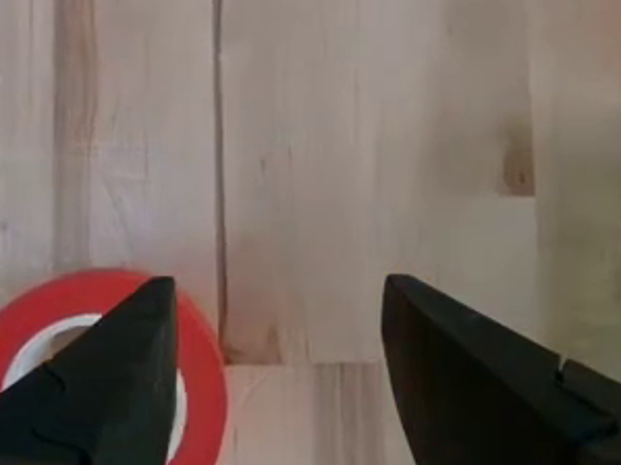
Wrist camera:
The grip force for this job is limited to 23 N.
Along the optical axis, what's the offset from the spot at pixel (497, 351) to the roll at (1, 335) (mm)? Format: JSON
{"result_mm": 65}
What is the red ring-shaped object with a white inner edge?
It looks like a roll of red tape.
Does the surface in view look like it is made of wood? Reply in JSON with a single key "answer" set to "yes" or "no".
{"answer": "yes"}
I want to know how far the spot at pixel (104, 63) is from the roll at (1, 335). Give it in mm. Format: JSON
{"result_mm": 77}
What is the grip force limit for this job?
The grip force limit is 23 N.
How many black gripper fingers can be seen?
There are two black gripper fingers.
